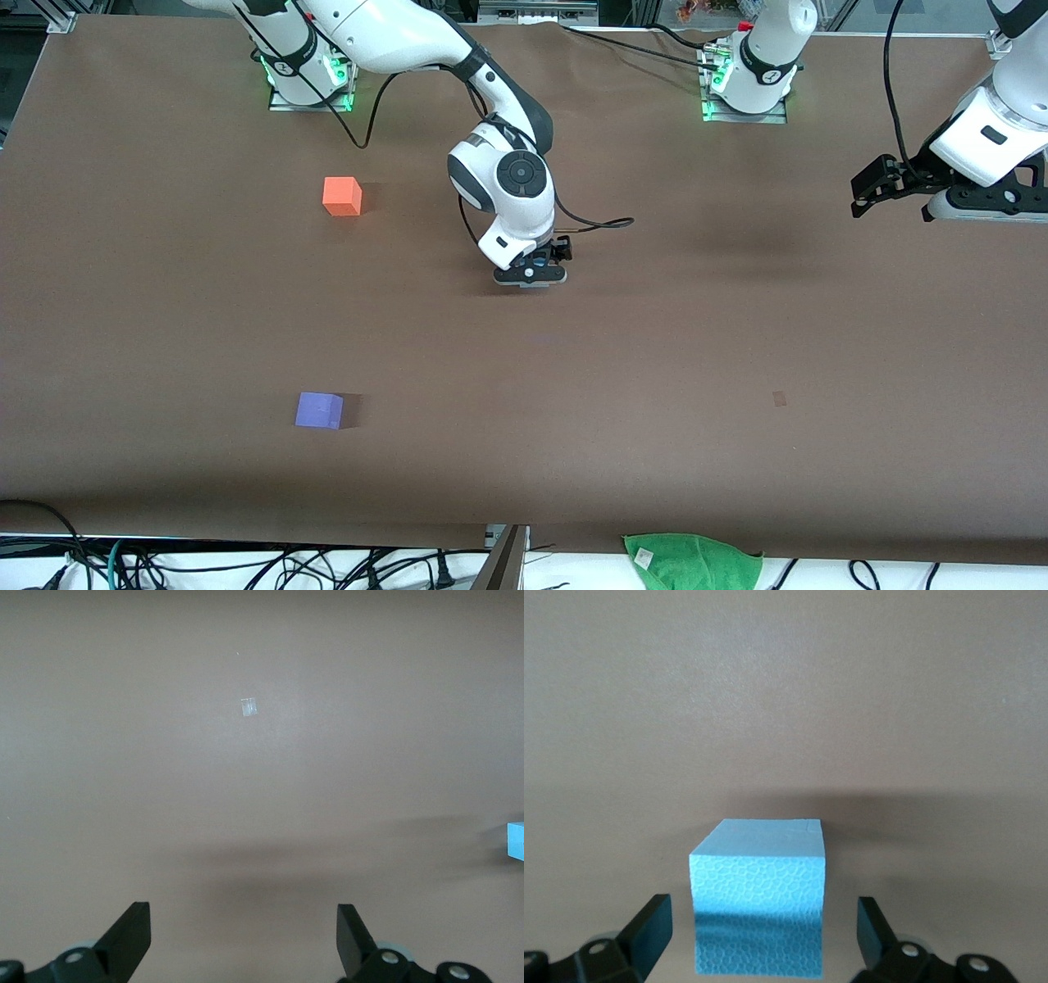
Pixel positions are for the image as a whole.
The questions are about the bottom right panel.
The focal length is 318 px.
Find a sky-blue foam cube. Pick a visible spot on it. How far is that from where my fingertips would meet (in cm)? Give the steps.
Where the fingertips would meet: at (767, 903), depth ≈ 16.4 cm
Sky-blue foam cube: at (757, 914), depth ≈ 13.6 cm
Ahead = object depth - fingertip depth = 13.6 - 16.4 = -2.8 cm
Right of the fingertips ≈ -0.2 cm
Down from the fingertips ≈ -0.5 cm
Distance = sqrt(ahead^2 + right^2 + down^2) = sqrt((-2.8)^2 + (-0.2)^2 + (-0.5)^2) = 2.9 cm
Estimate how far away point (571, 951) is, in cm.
21.5
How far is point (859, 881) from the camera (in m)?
0.20
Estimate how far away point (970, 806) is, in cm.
18.7
